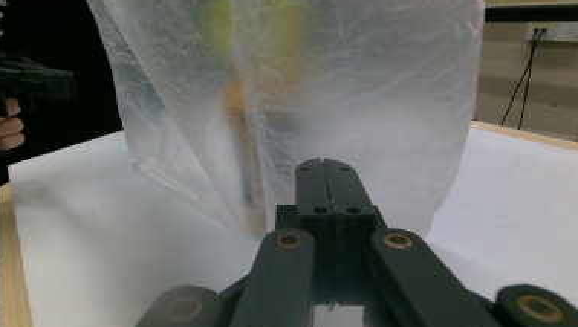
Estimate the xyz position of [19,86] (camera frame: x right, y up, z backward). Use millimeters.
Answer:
(-261, 75, -323)

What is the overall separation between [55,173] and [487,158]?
566mm

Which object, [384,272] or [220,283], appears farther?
[220,283]

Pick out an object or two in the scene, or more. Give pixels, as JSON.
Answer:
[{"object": "bag", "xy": [337, 81]}]

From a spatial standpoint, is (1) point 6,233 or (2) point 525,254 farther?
(1) point 6,233

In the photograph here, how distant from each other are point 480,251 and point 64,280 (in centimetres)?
34.3

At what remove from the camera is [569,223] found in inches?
10.66

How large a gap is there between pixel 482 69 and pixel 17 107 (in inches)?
65.78

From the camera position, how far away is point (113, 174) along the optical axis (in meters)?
0.447

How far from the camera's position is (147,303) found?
25.0 cm

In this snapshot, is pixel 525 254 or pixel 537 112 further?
pixel 537 112

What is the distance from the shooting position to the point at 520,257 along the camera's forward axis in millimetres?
247

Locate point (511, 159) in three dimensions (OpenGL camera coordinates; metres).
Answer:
(0.248, 0.004, -0.366)

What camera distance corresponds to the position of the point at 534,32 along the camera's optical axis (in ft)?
4.168

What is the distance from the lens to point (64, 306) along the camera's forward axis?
0.256 meters

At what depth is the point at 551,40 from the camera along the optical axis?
1.238 m

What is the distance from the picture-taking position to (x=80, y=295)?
26.4 centimetres

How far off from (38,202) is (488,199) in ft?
1.653
